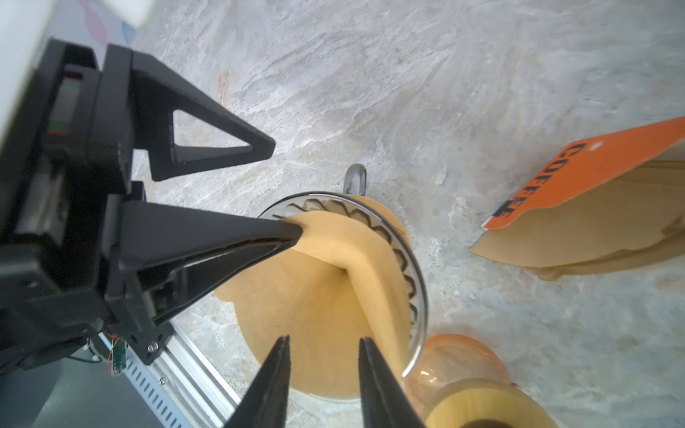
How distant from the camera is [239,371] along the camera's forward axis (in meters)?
0.337

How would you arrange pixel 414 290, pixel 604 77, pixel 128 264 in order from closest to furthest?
pixel 128 264
pixel 414 290
pixel 604 77

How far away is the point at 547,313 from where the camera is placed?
0.808 ft

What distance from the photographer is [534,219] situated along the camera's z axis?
0.698 ft

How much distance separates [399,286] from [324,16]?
1.113 feet

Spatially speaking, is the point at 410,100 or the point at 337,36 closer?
the point at 410,100

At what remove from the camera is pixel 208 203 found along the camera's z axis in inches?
13.98

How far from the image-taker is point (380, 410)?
6.3cm

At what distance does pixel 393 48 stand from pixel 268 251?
28.6 centimetres

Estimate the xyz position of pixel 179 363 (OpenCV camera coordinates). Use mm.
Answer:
(-218, 212, 364)

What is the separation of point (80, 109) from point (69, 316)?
68 mm

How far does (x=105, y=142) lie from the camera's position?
82mm

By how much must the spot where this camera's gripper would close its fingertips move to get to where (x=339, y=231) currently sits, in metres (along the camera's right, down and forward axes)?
(0.009, -0.041, 0.036)

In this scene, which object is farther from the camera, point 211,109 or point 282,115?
point 282,115

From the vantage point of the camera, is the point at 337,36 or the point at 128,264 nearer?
the point at 128,264

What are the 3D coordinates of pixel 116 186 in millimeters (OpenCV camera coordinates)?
(-77, -10, 89)

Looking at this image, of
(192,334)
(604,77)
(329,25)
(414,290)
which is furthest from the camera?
(192,334)

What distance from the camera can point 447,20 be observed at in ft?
0.901

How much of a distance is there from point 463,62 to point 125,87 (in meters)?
0.314

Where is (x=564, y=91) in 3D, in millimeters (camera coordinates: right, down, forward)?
(246, -117, 245)

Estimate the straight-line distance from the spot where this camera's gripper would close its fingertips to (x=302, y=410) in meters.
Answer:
0.289

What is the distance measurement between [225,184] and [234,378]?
0.848 ft

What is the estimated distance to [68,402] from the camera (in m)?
0.417

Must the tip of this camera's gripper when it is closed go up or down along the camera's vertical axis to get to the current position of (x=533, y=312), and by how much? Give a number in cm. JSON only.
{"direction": "down", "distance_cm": 4.6}

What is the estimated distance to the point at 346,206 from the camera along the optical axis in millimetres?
129

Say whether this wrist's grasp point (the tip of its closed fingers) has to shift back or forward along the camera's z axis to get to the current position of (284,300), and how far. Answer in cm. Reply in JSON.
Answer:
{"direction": "forward", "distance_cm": 5.7}

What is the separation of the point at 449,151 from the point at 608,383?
0.261 metres
